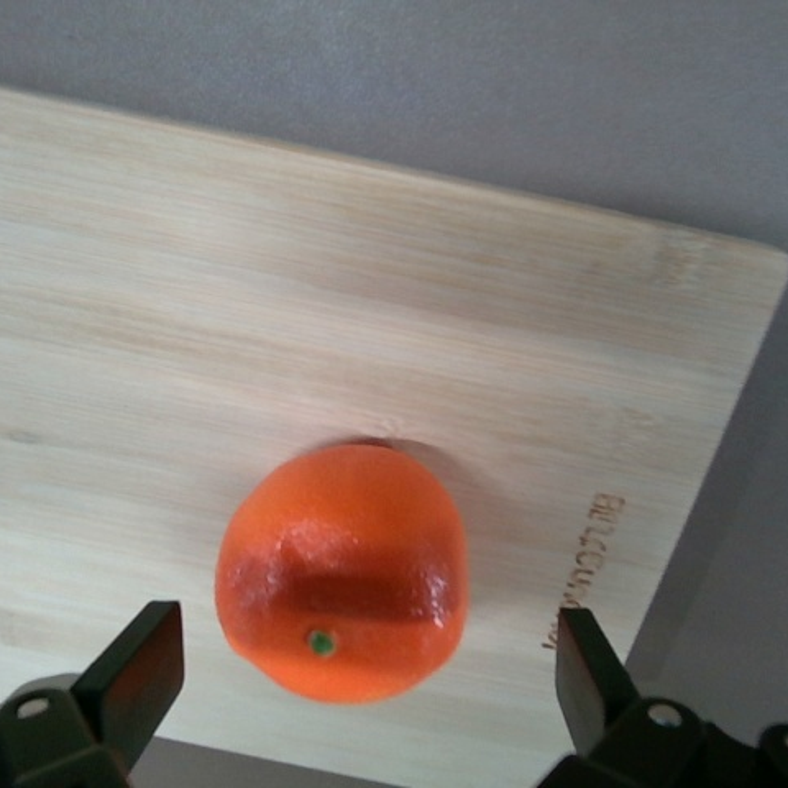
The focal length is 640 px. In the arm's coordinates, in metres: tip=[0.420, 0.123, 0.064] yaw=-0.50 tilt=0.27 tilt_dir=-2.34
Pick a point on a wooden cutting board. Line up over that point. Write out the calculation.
Wooden cutting board: pixel (160, 311)
Going straight down, the gripper lands at: (372, 629)
Offset right in the image ~ -0.068 m
Offset up in the image ~ 0.076 m
Image right, in the arm's axes = (cos(yaw), sin(yaw)) = (cos(-0.50), sin(-0.50)) = (0.878, -0.479)
Image up, in the arm's axes = (-sin(yaw), cos(yaw)) = (0.479, 0.878)
Move = offset right * image right + offset up * image up = -0.068 * (0.878, -0.479) + 0.076 * (0.479, 0.878) = (-0.023, 0.099) m
Goal = tip + move = (0.420, 0.123) + (-0.023, 0.099) = (0.397, 0.222) m
Length of the move = sqrt((-0.023)**2 + 0.099**2) = 0.102 m
Already lined up (within 0.02 m)? 0.102 >= 0.02, so no
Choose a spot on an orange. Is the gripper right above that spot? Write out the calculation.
Orange: pixel (342, 570)
Going straight down, the gripper lands at: (372, 629)
Offset right in the image ~ -0.007 m
Offset up in the image ~ 0.017 m
Image right, in the arm's axes = (cos(yaw), sin(yaw)) = (cos(-0.50), sin(-0.50)) = (0.878, -0.479)
Image up, in the arm's axes = (-sin(yaw), cos(yaw)) = (0.479, 0.878)
Move = offset right * image right + offset up * image up = -0.007 * (0.878, -0.479) + 0.017 * (0.479, 0.878) = (0.002, 0.018) m
Goal = tip + move = (0.420, 0.123) + (0.002, 0.018) = (0.422, 0.141) m
Length of the move = sqrt(0.002**2 + 0.018**2) = 0.018 m
Lined up (within 0.02 m)? 0.018 < 0.02, so yes
